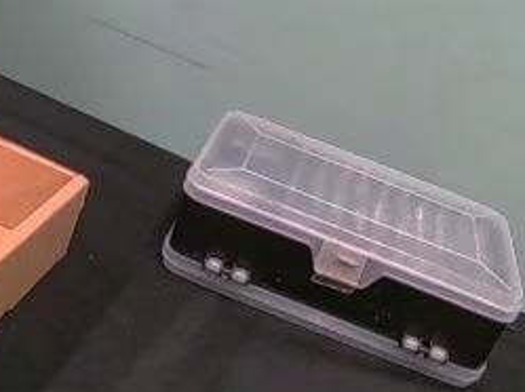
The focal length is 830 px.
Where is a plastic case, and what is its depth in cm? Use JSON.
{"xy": [315, 234], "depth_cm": 35.3}
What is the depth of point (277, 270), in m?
0.365
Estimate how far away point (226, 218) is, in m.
0.359
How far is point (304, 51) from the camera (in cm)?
70.9
